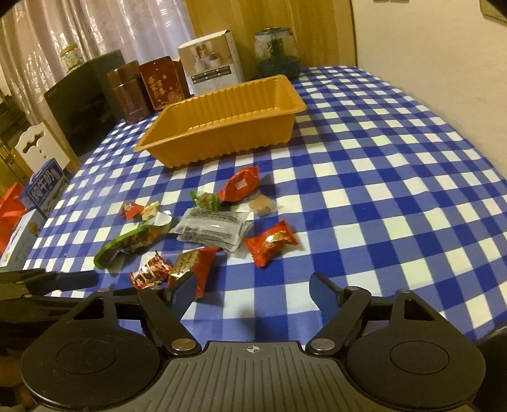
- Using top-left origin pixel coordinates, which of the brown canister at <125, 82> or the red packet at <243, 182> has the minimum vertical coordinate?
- the brown canister
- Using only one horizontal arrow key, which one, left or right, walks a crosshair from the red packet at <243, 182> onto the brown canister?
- left
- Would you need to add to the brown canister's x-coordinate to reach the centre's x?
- yes
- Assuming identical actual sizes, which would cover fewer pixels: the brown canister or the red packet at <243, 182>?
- the brown canister
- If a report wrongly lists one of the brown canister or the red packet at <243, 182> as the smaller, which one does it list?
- the brown canister
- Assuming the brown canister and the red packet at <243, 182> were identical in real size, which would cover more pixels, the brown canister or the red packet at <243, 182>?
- the red packet
